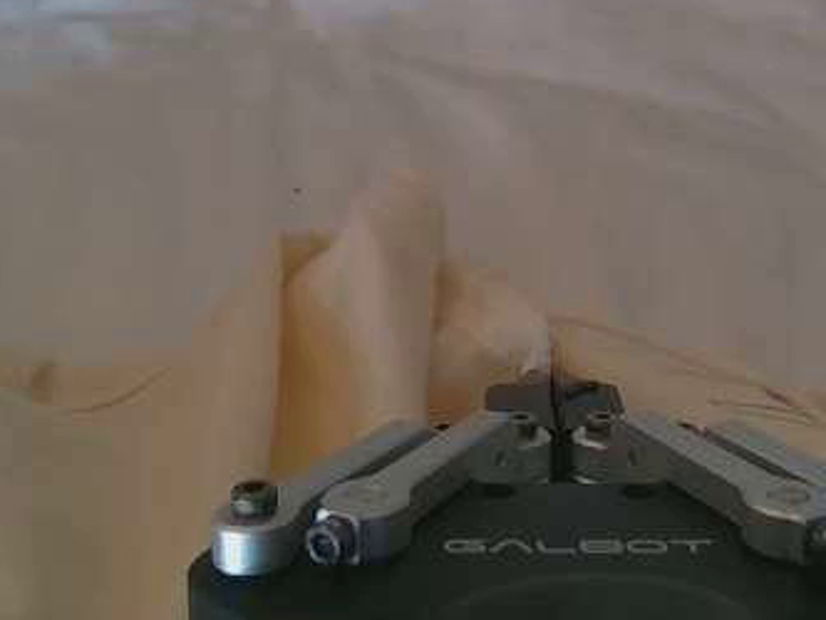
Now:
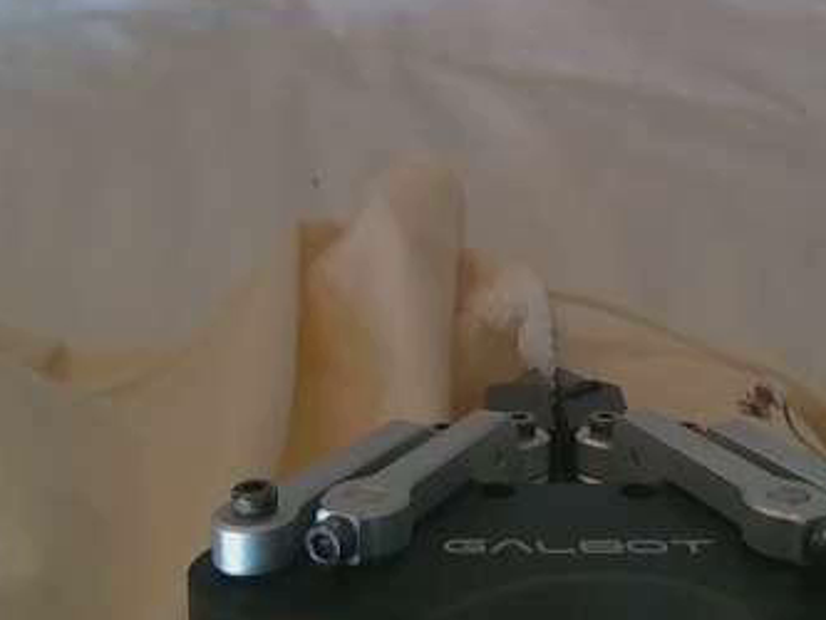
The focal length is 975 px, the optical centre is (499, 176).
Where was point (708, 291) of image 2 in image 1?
[683, 302]
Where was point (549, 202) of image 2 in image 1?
[528, 211]
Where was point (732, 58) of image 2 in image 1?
[710, 62]
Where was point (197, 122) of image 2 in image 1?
[180, 130]
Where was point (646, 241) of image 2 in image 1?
[623, 251]
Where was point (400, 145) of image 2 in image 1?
[382, 153]
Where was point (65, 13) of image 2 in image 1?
[47, 16]
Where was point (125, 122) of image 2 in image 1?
[109, 130]
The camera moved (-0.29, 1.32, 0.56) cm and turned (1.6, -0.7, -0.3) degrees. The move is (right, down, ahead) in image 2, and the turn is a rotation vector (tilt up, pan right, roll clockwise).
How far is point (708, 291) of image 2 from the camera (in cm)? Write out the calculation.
Match in image 1: (683, 302)
Lens distortion: small
With the camera's turn undone = (683, 302) rotated by (-1.6, 0.7, 0.3) degrees = (695, 331)
Disparity in y = 331 - 291 = 40 px
Pixels from centre = 331 - 176 = 155 px
Depth = (focal length × move down - pixels from centre × move ahead) / disparity = (975 × 1.32 - 155 × 0.56) / 40 = (1287 - 86.8) / 40 = 1200.2 / 40 = 30.0 cm
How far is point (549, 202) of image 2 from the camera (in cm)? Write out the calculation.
Match in image 1: (528, 211)
Lens distortion: small
With the camera's turn undone = (528, 211) rotated by (-1.6, 0.7, 0.3) degrees = (540, 239)
Disparity in y = 239 - 202 = 37 px
Pixels from centre = 239 - 176 = 63 px
Depth = (focal length × move down - pixels from centre × move ahead) / disparity = (975 × 1.32 - 63 × 0.56) / 37 = (1287 - 35.28) / 37 = 1251.72 / 37 = 33.8 cm
